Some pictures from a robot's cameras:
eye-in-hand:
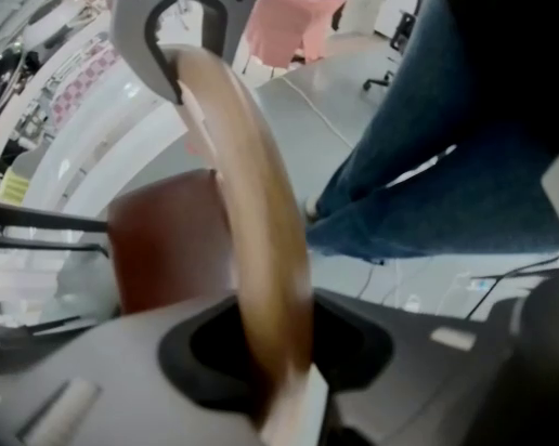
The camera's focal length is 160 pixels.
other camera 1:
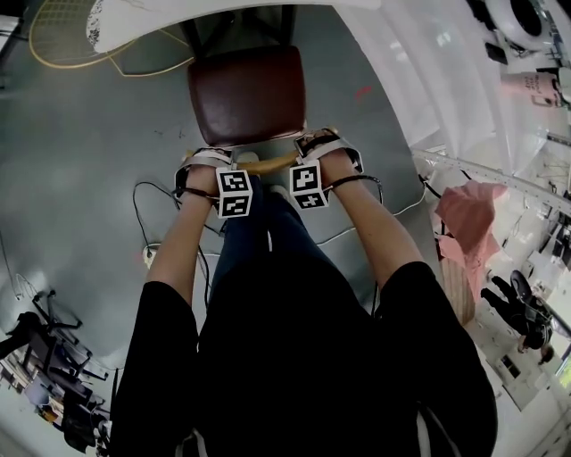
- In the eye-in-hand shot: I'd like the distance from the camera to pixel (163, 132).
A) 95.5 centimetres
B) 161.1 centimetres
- A)
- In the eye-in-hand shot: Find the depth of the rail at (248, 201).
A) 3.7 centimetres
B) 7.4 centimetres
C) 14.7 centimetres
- B)
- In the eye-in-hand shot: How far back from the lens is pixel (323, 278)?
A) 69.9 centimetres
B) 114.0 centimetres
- A)
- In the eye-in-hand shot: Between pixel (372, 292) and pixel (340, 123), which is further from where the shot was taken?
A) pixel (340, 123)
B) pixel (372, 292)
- A)
